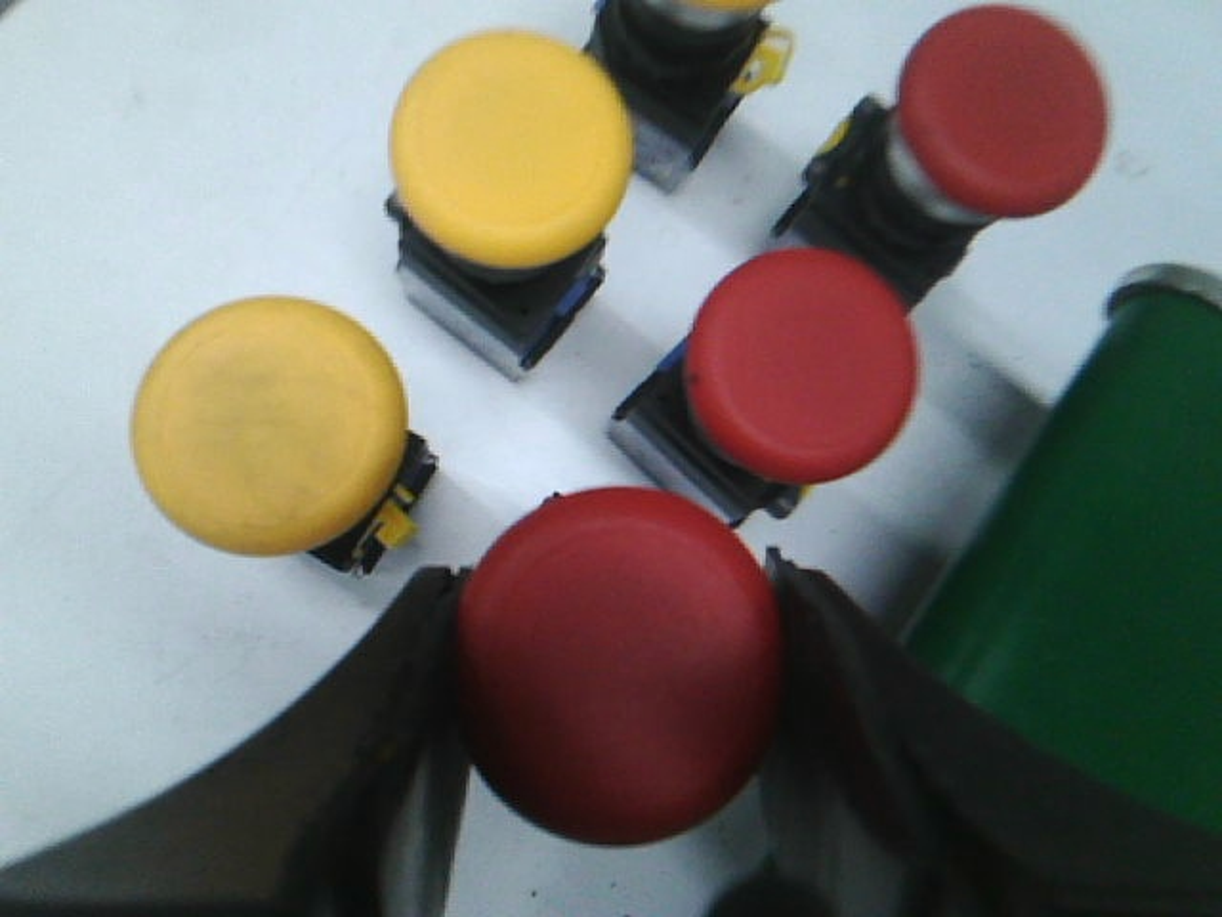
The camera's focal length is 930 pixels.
the yellow button near x=270, y=419 width - 3.8 cm
the yellow button near x=270, y=419 vs the red button near x=621, y=625 closest - The red button
breadth of the red button near x=621, y=625 - 3.7 cm
